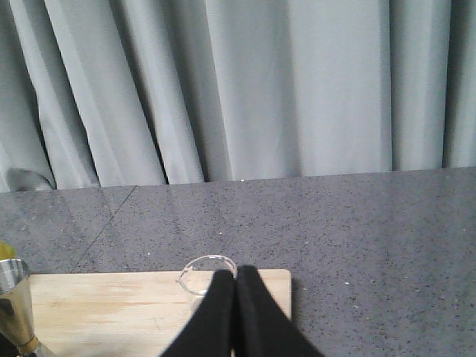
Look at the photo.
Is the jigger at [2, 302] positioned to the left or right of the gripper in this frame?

Left

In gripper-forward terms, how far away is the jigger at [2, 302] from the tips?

~13.2 cm

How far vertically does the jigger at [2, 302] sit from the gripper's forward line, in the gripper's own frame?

Down 9.7 cm

